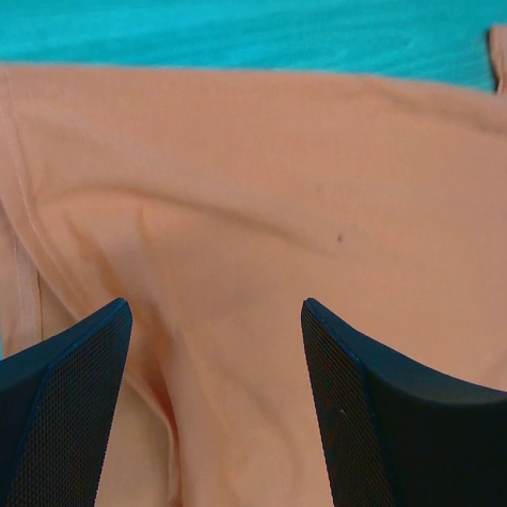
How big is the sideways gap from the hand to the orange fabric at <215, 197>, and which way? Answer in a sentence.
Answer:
The side offset from the fingertips to the orange fabric at <215, 197> works out to 0.4cm left.
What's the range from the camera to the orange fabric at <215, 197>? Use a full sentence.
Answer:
The camera's distance to the orange fabric at <215, 197> comes out to 24.8cm.
